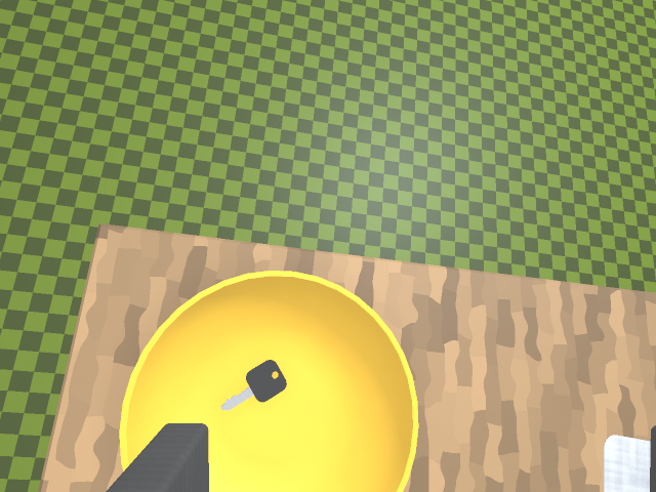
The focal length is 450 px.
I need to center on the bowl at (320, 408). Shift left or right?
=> left
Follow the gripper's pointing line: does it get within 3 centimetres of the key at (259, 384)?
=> no
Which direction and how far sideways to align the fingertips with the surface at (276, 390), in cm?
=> 5.2 centimetres to the left
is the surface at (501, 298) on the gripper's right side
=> yes
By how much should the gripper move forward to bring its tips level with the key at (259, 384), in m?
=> 0.163 metres
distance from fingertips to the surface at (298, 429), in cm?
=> 18.0 centimetres
